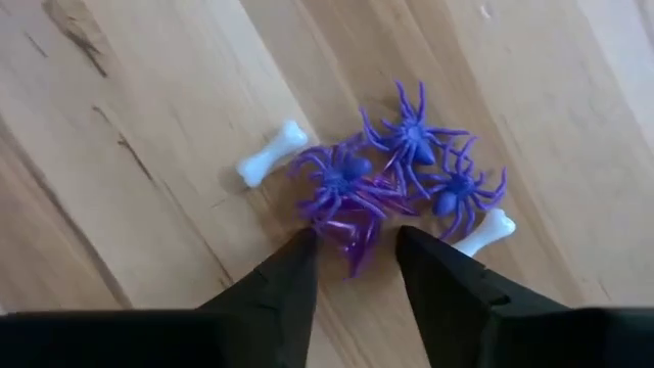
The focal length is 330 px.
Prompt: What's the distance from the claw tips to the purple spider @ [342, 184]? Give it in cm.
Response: About 2.0 cm

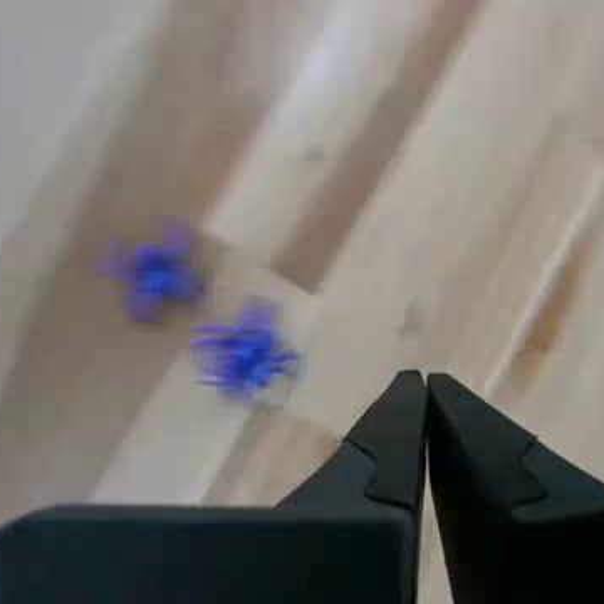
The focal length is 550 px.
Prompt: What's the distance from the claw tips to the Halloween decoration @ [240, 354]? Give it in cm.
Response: About 9.2 cm

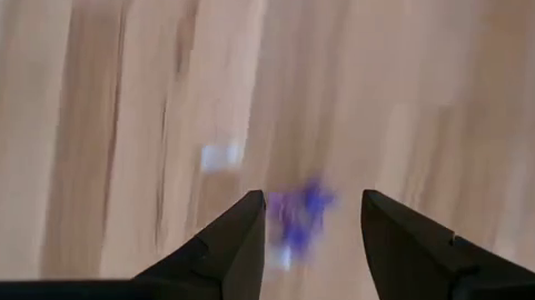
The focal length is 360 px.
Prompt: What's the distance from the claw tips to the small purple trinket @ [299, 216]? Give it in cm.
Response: About 12.7 cm

